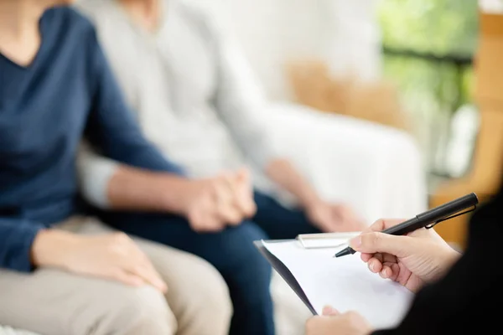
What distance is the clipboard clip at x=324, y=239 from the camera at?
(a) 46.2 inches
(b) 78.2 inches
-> (a)
